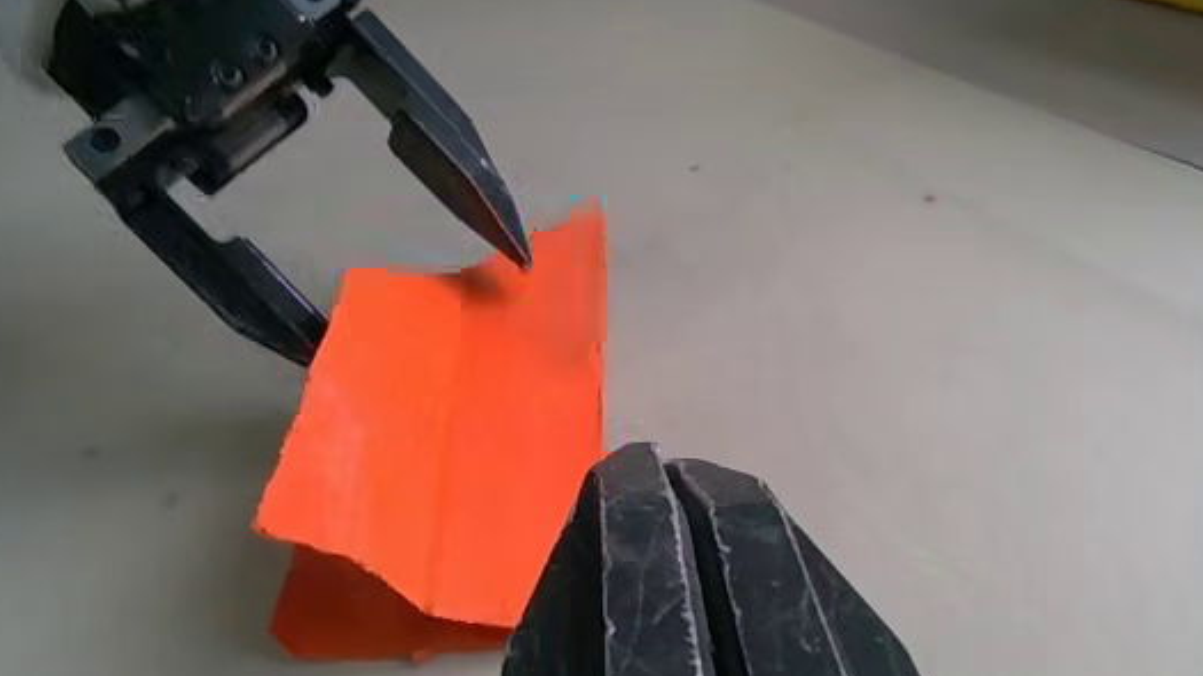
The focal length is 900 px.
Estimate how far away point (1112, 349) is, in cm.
21.1
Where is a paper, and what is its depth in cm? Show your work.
Pixel: (450, 434)
Endpoints: (326, 338), (603, 441)
Apparent span = sqrt((603 - 326)^2 + (441 - 338)^2) = 296 px
Actual span ≈ 6.7 cm
Depth = focal length * actual span / apparent span = 900 * 6.7 / 296 = 20.4 cm
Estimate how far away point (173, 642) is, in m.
0.19
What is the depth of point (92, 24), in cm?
17.7
